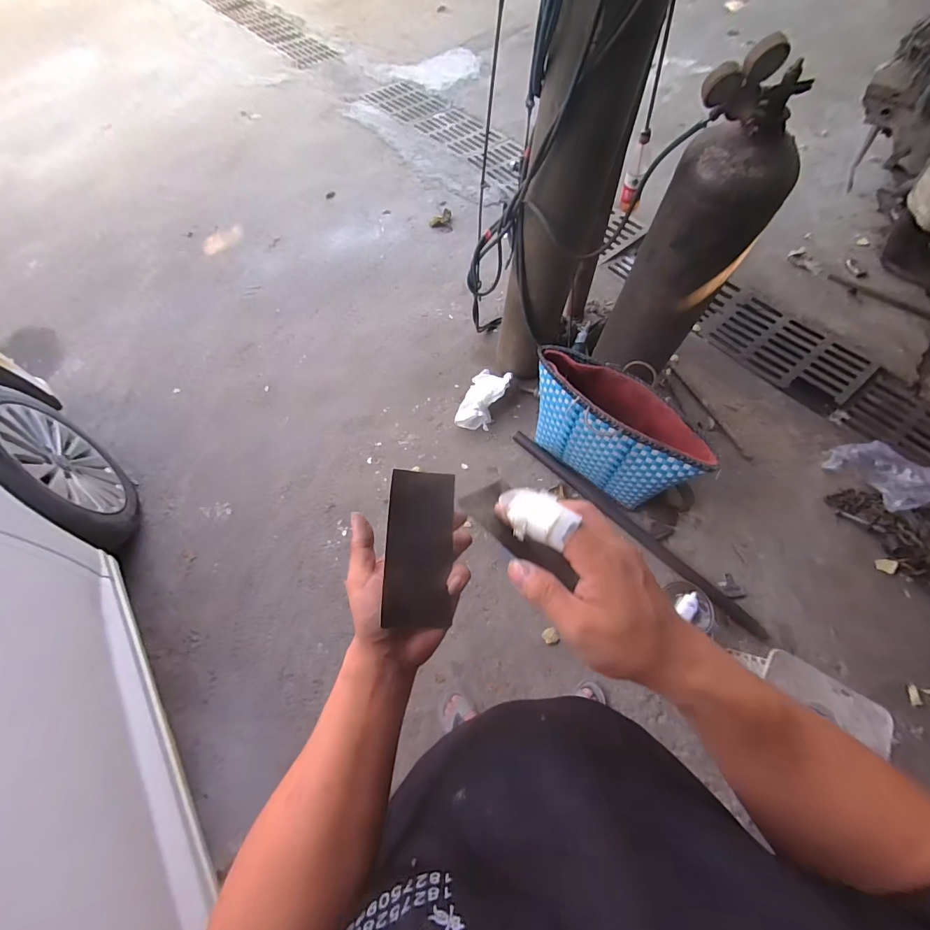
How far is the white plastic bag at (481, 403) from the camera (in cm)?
163.2
